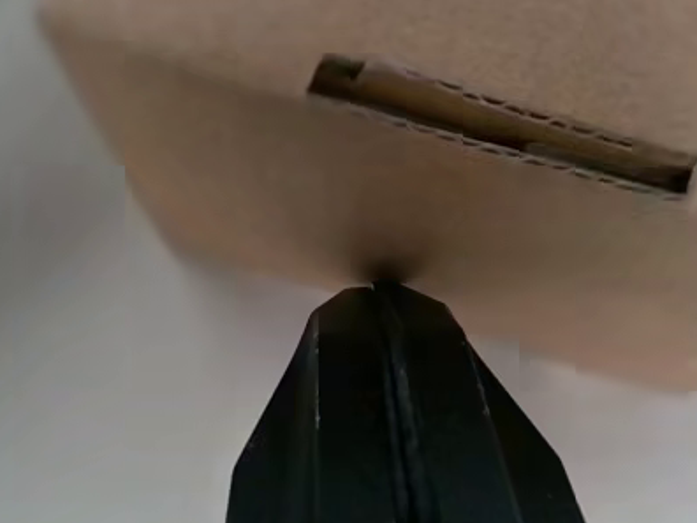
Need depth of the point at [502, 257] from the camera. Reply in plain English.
Its depth is about 7.9 cm.
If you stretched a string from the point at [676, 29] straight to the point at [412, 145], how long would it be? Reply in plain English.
The distance is about 3.1 cm.
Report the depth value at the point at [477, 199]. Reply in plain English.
About 6.8 cm.
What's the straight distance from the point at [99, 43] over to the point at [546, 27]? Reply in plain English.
Best guess: 4.2 cm.
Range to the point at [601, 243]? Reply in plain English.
It's 7.1 cm away.
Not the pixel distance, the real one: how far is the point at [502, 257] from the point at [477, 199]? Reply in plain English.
Roughly 1.3 cm.
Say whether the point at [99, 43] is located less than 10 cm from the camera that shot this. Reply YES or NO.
YES
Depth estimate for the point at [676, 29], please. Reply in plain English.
Approximately 6.9 cm.
